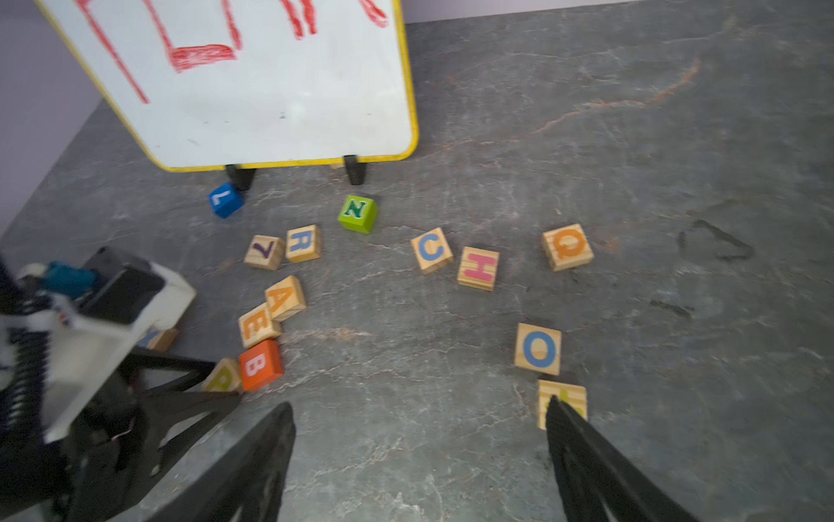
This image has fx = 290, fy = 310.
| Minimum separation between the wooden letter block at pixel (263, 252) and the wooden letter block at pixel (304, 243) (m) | 0.009 |
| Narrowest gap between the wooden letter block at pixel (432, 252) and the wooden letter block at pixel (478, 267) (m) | 0.009 |
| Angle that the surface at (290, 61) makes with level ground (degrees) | 67 |
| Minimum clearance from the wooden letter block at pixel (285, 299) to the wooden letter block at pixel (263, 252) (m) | 0.023 |
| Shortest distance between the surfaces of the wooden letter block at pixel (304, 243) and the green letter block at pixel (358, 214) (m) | 0.028 |
